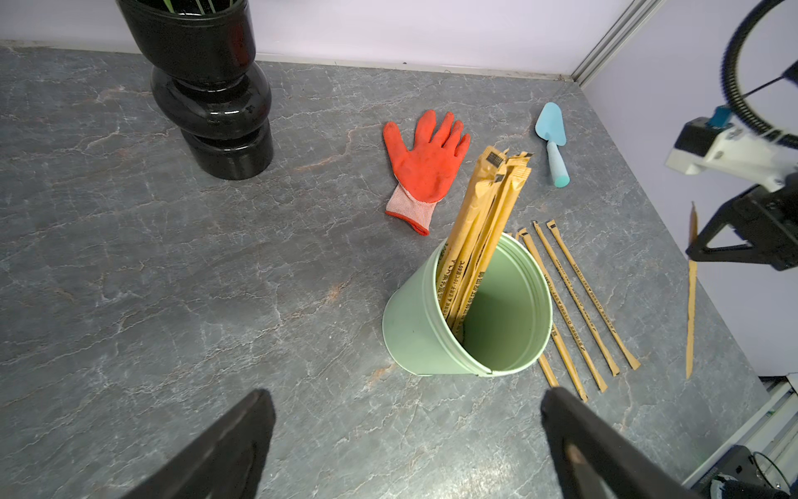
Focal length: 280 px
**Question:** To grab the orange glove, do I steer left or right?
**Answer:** right

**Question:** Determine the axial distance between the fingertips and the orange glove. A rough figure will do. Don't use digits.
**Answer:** thirty-nine centimetres

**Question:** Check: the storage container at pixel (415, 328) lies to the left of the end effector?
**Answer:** no

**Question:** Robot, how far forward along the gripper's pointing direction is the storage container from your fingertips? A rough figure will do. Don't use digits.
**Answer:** eleven centimetres

